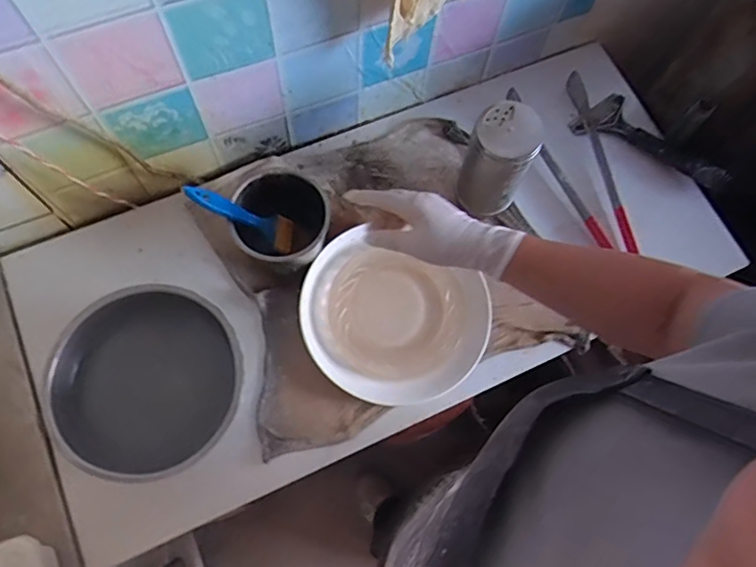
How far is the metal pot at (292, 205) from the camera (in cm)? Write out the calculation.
Edge pixels: (280, 169), (281, 273)
True size parallel to the image plane ≈ 12.6 cm
Size in the image = sqrt((281 - 280)^2 + (273 - 169)^2) = 104 px
Focal length ≈ 550 px
Distance from the camera = focal length * true size / size in the image = 550 * 12.6 / 104 = 66.6 cm
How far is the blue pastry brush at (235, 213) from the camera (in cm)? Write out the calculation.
Edge pixels: (184, 185), (291, 249)
True size parallel to the image plane ≈ 14.4 cm
Size in the image = sqrt((291 - 184)^2 + (249 - 185)^2) = 125 px
Distance from the camera = focal length * true size / size in the image = 550 * 14.4 / 125 = 63.4 cm
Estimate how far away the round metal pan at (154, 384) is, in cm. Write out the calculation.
Edge pixels: (44, 382), (241, 382)
True size parallel to the image plane ≈ 21.7 cm
Size in the image = 241 - 44 = 197 px
Distance from the camera = focal length * true size / size in the image = 550 * 21.7 / 197 = 60.6 cm
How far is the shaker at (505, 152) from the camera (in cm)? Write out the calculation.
Edge pixels: (528, 105), (468, 214)
True size parallel to the image plane ≈ 14.7 cm
Size in the image = sqrt((528 - 468)^2 + (214 - 105)^2) = 124 px
Distance from the camera = focal length * true size / size in the image = 550 * 14.7 / 124 = 65.2 cm
